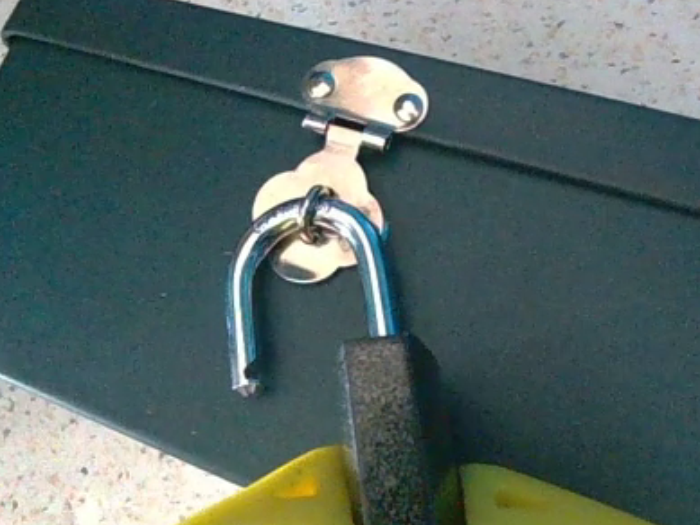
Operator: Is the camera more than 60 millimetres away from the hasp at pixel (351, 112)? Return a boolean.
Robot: true
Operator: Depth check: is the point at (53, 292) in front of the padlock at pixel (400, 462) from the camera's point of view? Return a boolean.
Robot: false
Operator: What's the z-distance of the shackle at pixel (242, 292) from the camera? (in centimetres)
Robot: 11.3 centimetres
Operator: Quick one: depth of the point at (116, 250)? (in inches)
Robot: 4.9 inches
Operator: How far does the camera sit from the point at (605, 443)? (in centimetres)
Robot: 9.6 centimetres
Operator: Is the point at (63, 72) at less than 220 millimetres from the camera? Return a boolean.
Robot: true
